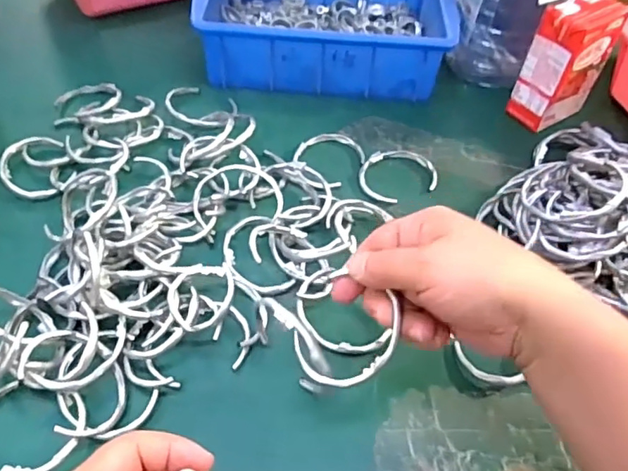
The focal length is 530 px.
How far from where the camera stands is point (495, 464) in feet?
1.050

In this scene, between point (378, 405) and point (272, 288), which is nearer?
point (378, 405)

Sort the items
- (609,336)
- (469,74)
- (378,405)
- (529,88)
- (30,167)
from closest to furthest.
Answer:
(609,336) → (378,405) → (30,167) → (529,88) → (469,74)

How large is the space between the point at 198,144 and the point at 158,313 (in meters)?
0.159

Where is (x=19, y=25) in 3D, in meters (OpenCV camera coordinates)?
(-0.326, -0.232, 0.571)

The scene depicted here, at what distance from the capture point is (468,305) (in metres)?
0.259

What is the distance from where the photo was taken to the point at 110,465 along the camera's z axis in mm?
245

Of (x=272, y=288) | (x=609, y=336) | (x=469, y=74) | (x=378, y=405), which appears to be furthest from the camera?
(x=469, y=74)

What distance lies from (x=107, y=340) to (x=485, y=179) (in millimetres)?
335

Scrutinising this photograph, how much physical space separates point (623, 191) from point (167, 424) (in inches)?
12.64

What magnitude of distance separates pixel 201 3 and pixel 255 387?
353mm

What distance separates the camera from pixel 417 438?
327 mm

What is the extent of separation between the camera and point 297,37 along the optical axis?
473 millimetres

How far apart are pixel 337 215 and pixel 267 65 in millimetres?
182

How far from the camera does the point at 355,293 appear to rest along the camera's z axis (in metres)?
0.312

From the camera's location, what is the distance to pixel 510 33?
525 mm

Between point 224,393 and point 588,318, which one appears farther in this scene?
point 224,393

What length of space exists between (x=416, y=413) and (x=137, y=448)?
0.168 m

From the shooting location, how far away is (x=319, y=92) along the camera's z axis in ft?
1.689

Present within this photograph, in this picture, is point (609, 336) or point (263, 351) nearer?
point (609, 336)

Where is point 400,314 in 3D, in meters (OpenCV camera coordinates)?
(0.048, 0.044, 0.300)

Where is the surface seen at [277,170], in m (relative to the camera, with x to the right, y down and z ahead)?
(-0.030, -0.054, 0.440)

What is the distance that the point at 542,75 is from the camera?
47.2 cm
